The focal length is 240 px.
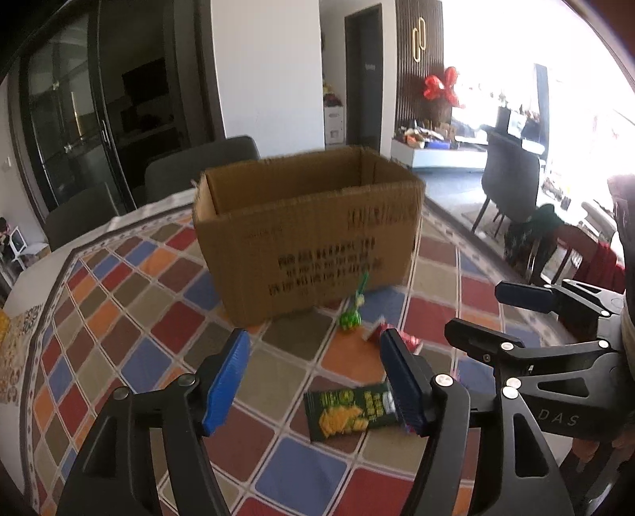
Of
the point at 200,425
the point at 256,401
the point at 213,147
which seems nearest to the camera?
the point at 200,425

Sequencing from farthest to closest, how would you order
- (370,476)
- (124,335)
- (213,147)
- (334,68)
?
(334,68), (213,147), (124,335), (370,476)

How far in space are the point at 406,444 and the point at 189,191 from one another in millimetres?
738

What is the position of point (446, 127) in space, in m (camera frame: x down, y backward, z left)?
(-1.584, -2.075, -1.460)

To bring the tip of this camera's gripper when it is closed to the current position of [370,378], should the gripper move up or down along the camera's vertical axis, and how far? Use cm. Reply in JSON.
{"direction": "down", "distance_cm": 7.9}

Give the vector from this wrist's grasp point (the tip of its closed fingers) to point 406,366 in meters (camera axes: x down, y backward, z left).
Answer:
(0.003, 0.046, -0.036)

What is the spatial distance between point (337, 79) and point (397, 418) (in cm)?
397.2

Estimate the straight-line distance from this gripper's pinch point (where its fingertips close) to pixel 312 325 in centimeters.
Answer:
16.1

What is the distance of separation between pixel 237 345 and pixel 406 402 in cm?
7.4

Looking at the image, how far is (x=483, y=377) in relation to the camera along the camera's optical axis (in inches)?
8.49

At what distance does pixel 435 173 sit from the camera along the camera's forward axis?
2501mm

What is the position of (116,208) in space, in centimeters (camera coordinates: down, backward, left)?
(-22.0, -63.5, 70.4)

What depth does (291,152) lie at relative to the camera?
1.389m

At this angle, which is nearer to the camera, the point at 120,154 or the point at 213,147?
the point at 213,147

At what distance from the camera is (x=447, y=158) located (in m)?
2.162

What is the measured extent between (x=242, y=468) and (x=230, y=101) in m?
1.465

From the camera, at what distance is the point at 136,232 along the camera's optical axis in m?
0.481

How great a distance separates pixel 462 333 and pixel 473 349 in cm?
1.4

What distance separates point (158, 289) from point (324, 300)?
0.269 metres

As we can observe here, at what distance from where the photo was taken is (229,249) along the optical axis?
20.5cm

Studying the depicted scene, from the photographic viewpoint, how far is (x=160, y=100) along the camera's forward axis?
2.134 metres

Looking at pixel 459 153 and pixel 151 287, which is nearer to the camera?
pixel 151 287

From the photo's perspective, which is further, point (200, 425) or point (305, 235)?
point (305, 235)

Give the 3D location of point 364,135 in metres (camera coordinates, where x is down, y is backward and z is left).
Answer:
(-1.901, -3.037, -0.703)

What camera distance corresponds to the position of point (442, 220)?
0.444 meters

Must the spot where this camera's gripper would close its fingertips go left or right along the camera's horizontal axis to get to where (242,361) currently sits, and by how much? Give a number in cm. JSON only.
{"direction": "left", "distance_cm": 3.3}

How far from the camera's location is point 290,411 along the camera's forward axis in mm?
213
